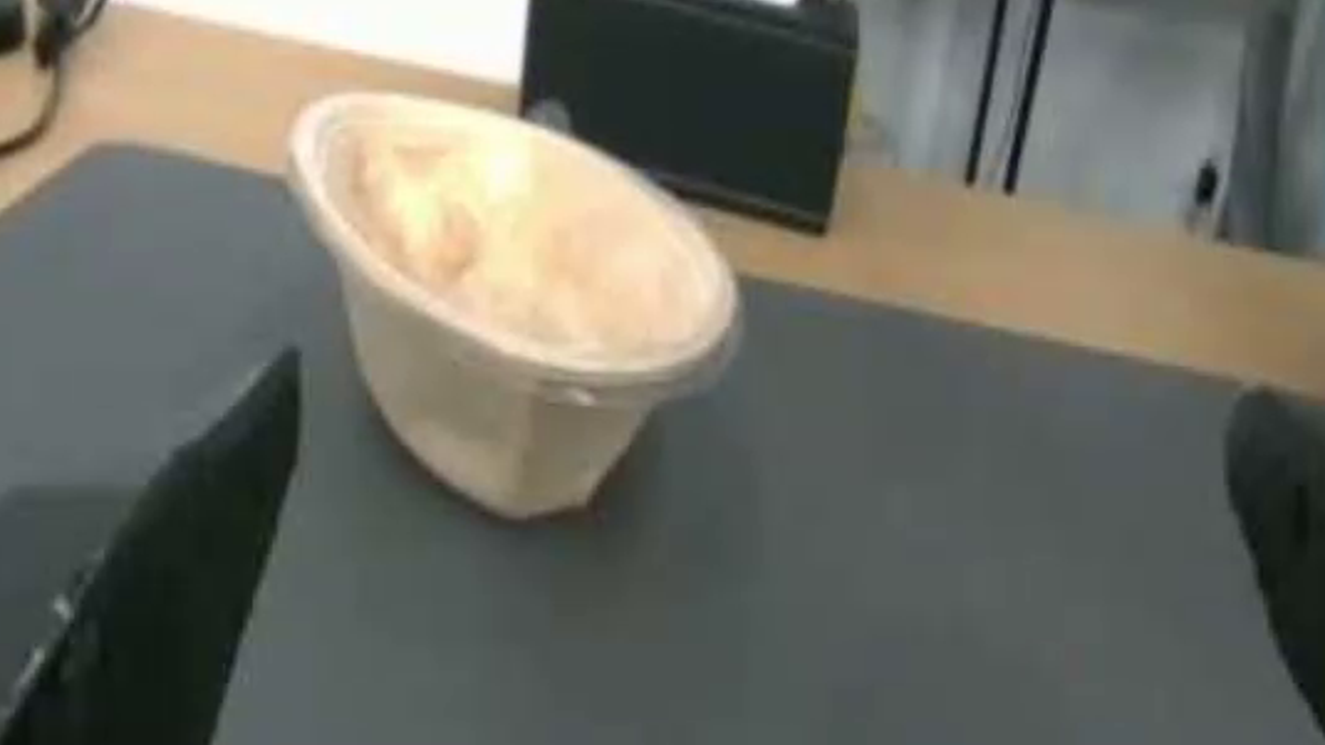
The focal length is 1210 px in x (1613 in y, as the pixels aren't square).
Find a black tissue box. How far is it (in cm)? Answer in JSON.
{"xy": [714, 87], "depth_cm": 72.9}
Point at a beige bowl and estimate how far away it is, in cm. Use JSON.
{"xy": [533, 293], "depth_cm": 49.7}
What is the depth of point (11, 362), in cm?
42.3
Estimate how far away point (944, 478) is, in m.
0.513
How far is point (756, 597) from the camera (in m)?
0.416
